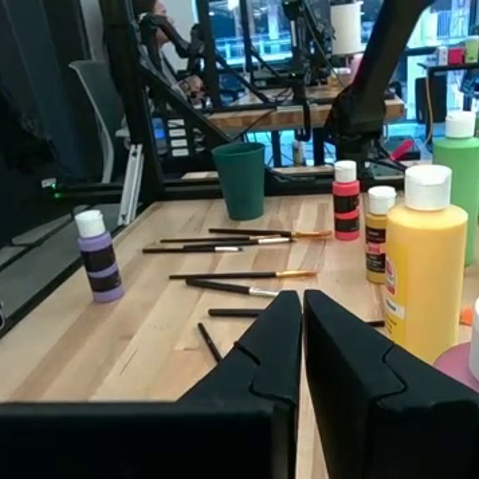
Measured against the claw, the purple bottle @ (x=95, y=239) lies left.
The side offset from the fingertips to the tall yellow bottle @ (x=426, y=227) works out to 3.2 inches right.
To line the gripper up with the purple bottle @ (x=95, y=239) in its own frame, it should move 7.5 inches left and 4.1 inches down.
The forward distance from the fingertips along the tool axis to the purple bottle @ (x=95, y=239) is 13.1 inches.
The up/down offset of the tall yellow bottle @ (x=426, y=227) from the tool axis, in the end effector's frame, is 1.1 inches down.
